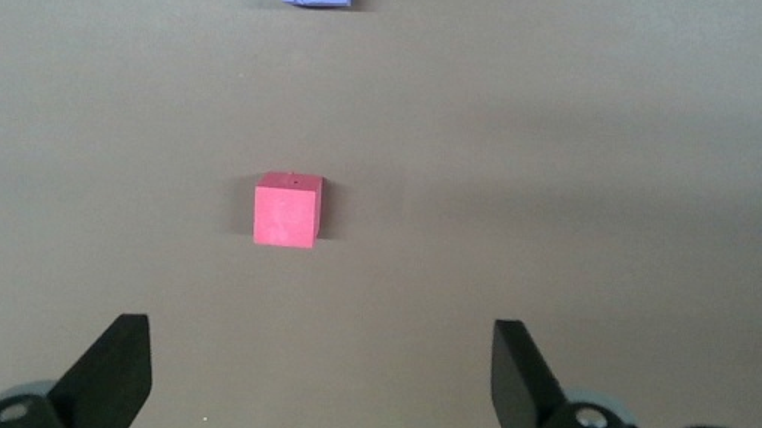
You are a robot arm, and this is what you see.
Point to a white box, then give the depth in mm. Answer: white box not visible
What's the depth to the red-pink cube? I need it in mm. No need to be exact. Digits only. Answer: 574
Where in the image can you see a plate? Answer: can't see any plate
